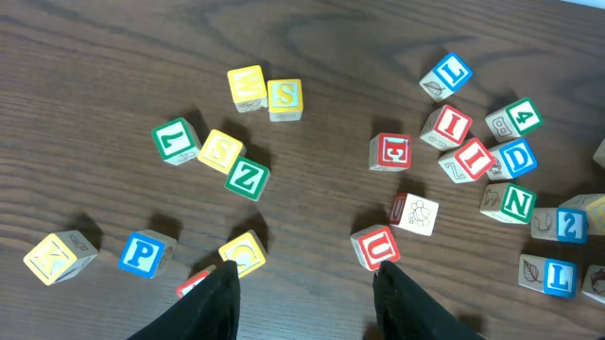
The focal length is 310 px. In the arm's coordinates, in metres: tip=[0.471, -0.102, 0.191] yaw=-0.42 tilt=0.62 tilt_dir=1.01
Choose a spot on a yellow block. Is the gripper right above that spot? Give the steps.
Yellow block: pixel (242, 250)
Spot straight below the gripper: (282, 237)
Offset right in the picture ≈ -0.034 m
Offset up in the picture ≈ -0.009 m
Picture right, in the arm's axes = (cos(yaw), sin(yaw)) = (cos(-0.42), sin(-0.42)) = (0.913, -0.408)
Picture up, in the arm's axes = (-sin(yaw), cos(yaw)) = (0.408, 0.913)
Move = offset right × picture right + offset up × picture up = -0.034 × (0.913, -0.408) + (-0.009) × (0.408, 0.913) = (-0.035, 0.006) m
Target = tip + move = (0.471, -0.102) + (-0.035, 0.006) = (0.436, -0.096) m
Distance to move = √((-0.035)² + 0.006²) = 0.036 m
Lined up (within 0.02 m)? 0.036 ≥ 0.02, so no
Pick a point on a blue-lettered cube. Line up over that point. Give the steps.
Blue-lettered cube: pixel (149, 246)
Spot straight below the gripper: (282, 237)
Offset right in the picture ≈ -0.109 m
Offset up in the picture ≈ -0.006 m
Picture right, in the arm's axes = (cos(yaw), sin(yaw)) = (cos(-0.42), sin(-0.42)) = (0.913, -0.408)
Picture up, in the arm's axes = (-sin(yaw), cos(yaw)) = (0.408, 0.913)
Move = offset right × picture right + offset up × picture up = -0.109 × (0.913, -0.408) + (-0.006) × (0.408, 0.913) = (-0.102, 0.039) m
Target = tip + move = (0.471, -0.102) + (-0.102, 0.039) = (0.369, -0.063) m
Distance to move = √((-0.102)² + 0.039²) = 0.109 m
Lined up before moving (within 0.02 m)? 0.109 ≥ 0.02, so no
